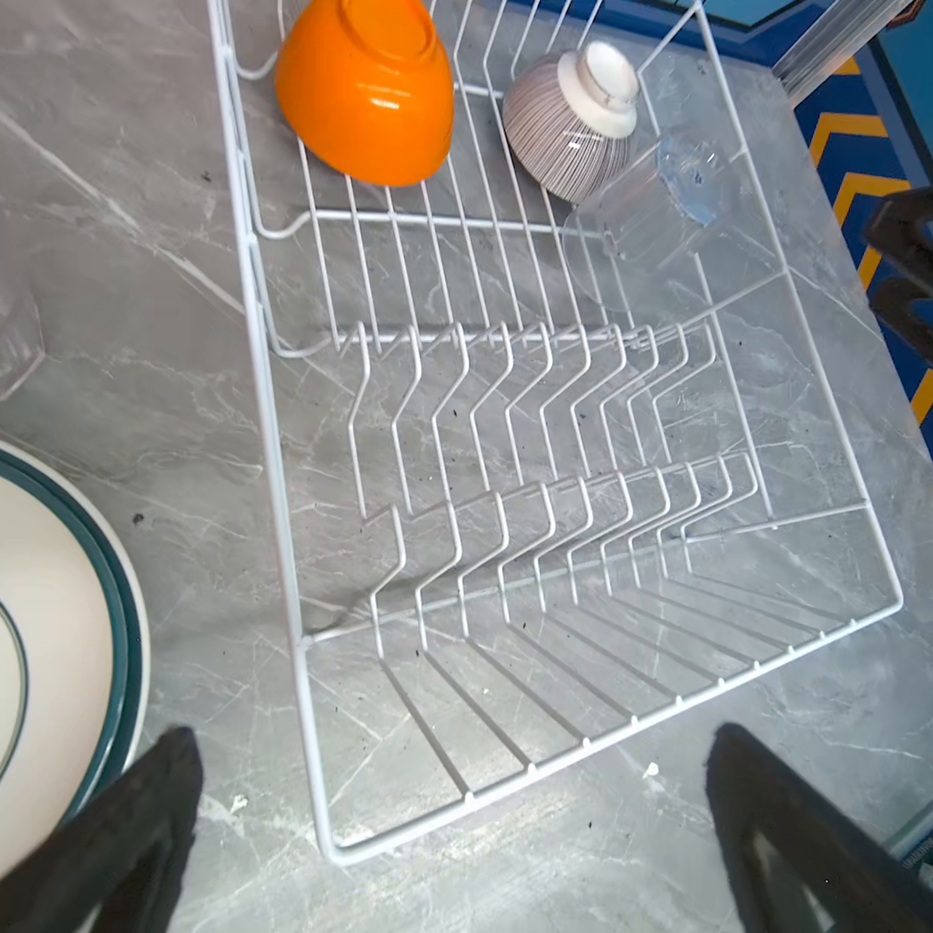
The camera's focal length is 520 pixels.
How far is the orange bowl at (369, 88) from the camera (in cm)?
31.1
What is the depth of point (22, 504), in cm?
21.2
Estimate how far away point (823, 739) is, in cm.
40.2
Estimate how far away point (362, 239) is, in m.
0.343
